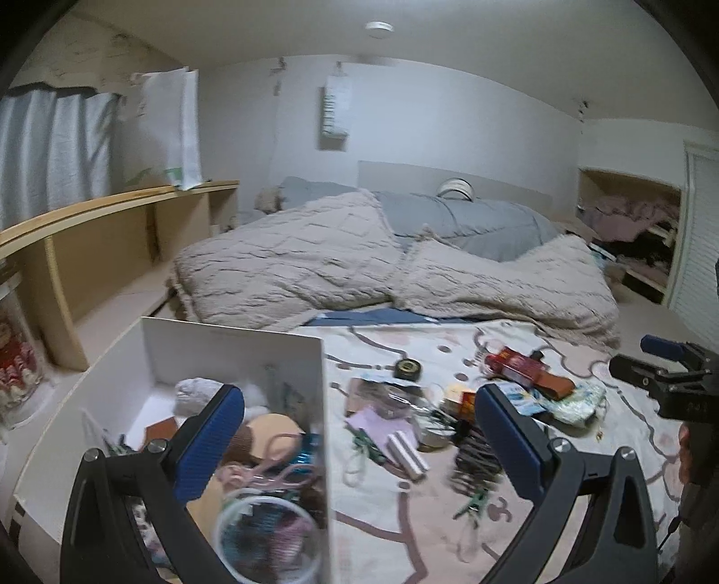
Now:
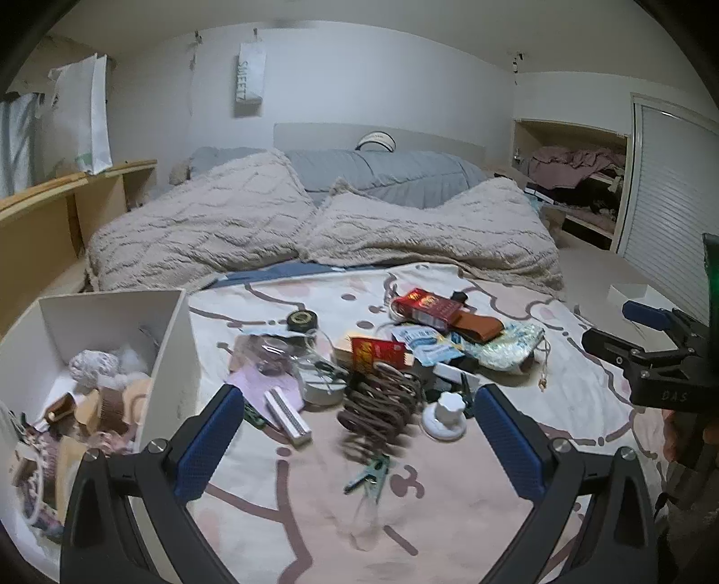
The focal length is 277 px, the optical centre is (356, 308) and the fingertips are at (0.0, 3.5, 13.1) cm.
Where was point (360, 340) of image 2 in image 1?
[468, 394]
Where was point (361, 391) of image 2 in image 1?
[470, 437]
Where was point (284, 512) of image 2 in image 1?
[405, 534]
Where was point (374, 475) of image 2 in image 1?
[477, 504]
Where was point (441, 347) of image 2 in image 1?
[527, 402]
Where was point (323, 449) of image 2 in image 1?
[435, 483]
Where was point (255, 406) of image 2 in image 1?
[378, 446]
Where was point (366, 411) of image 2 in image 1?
[479, 454]
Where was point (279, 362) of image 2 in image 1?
[401, 409]
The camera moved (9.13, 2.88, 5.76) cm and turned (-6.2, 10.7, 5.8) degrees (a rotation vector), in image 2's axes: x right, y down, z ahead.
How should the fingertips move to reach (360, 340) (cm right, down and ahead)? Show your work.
In image 1: (468, 394)
Lens distortion: too large to triangulate
Depth: about 31.6 cm
Right of the camera = (x - centre x) * depth / focal length = (360 - 356) * 31.6 / 277 = 0.5 cm
Down from the camera = (y - centre y) * depth / focal length = (340 - 308) * 31.6 / 277 = 3.7 cm
From the fingertips = (right, down, depth) - fingertips = (0.5, 3.7, 31.6) - (0.0, 3.5, 13.1) = (0.5, 0.2, 18.5) cm
Is that point where the fingertips would close? no
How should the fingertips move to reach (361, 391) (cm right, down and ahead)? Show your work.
In image 1: (470, 437)
Lens distortion: too large to triangulate
Depth: about 27.3 cm
Right of the camera: about 0.5 cm
Down from the camera: about 8.4 cm
From the fingertips = (right, down, depth) - fingertips = (0.5, 8.4, 27.3) - (0.0, 3.5, 13.1) = (0.5, 4.9, 14.2) cm
Is that point where the fingertips would close? no
